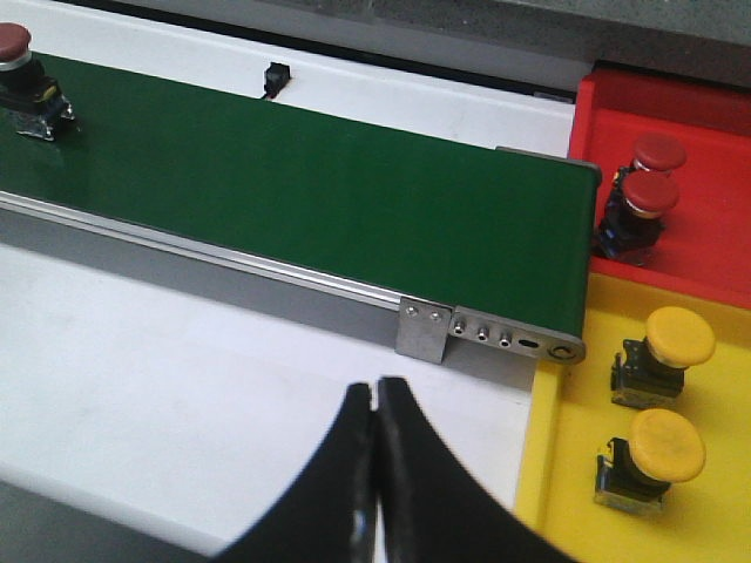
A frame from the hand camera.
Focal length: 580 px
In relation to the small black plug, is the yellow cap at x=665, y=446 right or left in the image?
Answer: right
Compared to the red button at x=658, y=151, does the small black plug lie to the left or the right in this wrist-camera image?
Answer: left
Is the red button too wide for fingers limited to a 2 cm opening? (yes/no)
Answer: yes
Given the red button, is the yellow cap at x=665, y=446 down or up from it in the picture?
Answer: down
